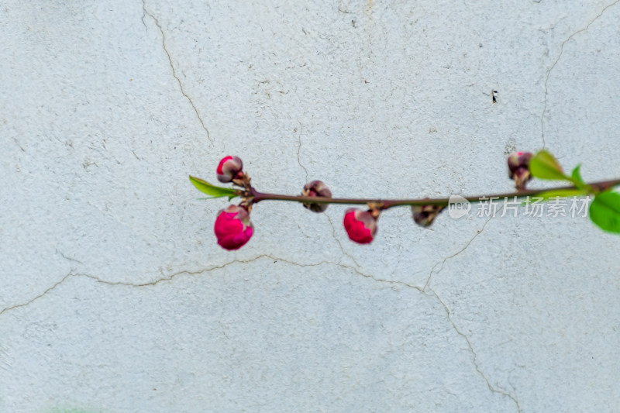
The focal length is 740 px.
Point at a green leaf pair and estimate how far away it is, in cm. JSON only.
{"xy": [212, 189], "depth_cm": 25.0}
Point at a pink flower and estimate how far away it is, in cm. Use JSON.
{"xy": [233, 227], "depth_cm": 25.0}
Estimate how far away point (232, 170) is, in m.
0.267
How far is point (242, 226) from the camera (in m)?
0.251
